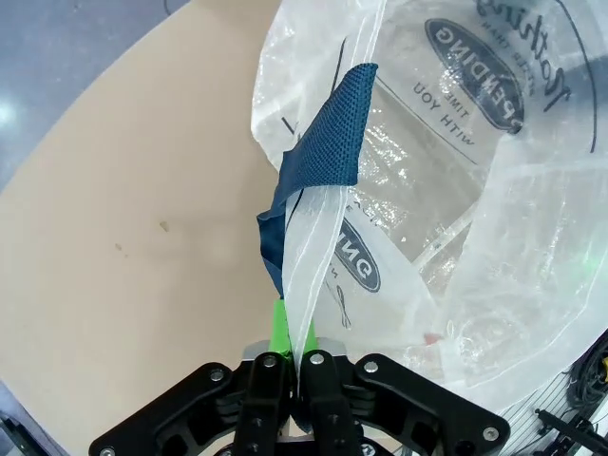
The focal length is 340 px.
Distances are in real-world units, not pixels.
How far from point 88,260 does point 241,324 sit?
0.19 m

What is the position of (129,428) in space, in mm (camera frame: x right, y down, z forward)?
(-49, 50, 74)

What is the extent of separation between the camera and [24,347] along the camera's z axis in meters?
0.32

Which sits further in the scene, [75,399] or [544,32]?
[75,399]

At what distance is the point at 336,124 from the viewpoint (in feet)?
0.35

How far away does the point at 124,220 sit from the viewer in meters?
0.34

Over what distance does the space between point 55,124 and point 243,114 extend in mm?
235

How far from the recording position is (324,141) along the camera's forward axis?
0.359 ft

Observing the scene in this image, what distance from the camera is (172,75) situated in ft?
1.08

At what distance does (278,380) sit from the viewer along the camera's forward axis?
98mm

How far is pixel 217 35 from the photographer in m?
0.33

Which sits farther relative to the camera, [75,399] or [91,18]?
[91,18]

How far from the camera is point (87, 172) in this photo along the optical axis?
1.060 ft

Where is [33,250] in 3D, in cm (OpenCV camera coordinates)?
(-33.8, 0.8, 31.9)

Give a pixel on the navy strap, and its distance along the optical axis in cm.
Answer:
(328,133), 10.8 cm

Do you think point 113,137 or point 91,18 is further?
point 91,18

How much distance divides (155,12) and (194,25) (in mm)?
1060

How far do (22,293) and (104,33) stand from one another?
3.948 ft
